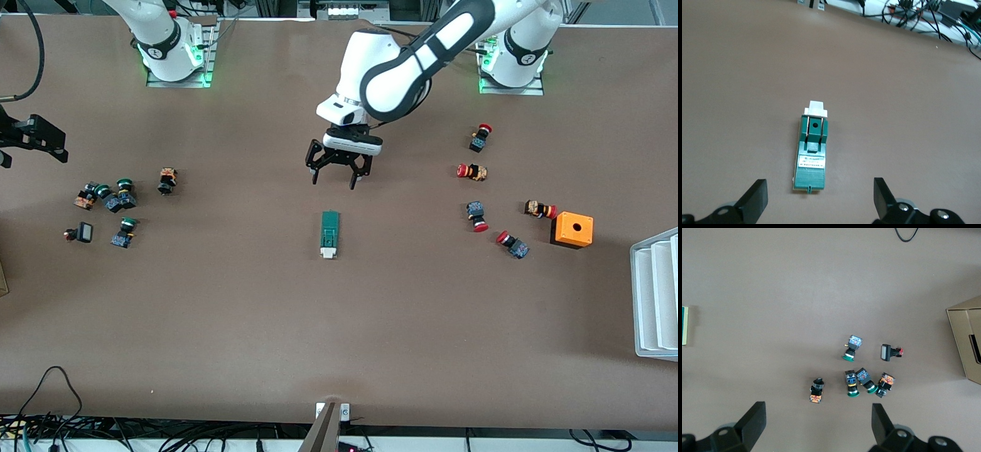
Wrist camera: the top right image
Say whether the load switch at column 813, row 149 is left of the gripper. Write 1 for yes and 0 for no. 1
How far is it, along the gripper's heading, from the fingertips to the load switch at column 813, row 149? Roughly 11 centimeters
